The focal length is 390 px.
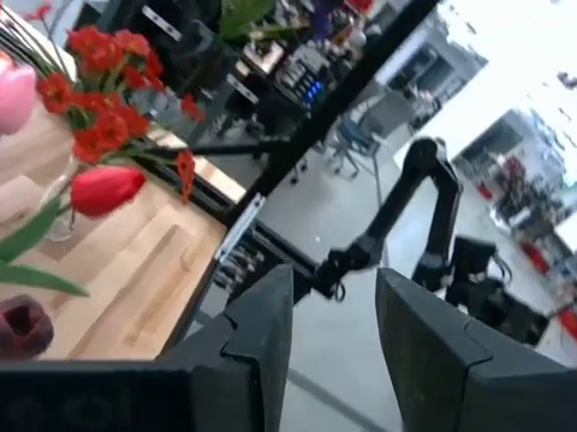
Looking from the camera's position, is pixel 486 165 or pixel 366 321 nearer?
pixel 366 321

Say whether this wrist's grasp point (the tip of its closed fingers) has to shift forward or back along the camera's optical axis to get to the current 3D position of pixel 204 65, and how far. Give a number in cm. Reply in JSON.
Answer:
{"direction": "forward", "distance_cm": 36.8}

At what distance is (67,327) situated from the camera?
491 mm

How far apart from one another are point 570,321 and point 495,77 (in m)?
2.761

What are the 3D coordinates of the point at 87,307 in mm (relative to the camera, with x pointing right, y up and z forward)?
(-267, -122, 524)

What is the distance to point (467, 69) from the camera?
4500mm

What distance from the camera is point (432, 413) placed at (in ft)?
0.239

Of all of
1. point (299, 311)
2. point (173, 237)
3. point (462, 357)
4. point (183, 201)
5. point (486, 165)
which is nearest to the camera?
point (462, 357)

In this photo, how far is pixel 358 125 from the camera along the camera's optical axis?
419.5cm

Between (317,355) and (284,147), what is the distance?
5.125 ft

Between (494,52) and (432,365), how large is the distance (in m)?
5.214

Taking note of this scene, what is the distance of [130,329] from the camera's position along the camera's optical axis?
0.544m

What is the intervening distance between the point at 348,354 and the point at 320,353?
0.229 meters

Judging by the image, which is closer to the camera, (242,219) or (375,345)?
(242,219)

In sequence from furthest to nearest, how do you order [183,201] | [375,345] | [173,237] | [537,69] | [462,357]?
1. [537,69]
2. [375,345]
3. [183,201]
4. [173,237]
5. [462,357]

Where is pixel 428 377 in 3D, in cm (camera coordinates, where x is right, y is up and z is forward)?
(2.7, -3.1, 7.4)

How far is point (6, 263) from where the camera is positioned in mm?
275

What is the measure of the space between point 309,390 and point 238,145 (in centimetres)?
145.2

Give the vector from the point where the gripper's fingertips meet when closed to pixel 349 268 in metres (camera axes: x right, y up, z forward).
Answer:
(0.119, -0.094, 0.737)

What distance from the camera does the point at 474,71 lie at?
14.675ft

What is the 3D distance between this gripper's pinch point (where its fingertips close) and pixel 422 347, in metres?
0.036

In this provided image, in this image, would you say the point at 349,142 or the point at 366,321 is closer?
the point at 366,321

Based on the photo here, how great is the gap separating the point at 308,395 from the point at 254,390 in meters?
1.914

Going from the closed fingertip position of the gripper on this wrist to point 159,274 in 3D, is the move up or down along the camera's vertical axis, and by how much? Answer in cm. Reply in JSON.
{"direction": "down", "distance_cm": 7.5}

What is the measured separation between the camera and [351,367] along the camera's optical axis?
213.4cm

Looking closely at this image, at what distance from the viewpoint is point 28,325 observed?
0.568 feet

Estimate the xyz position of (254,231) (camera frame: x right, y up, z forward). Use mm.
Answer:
(-73, -33, 848)
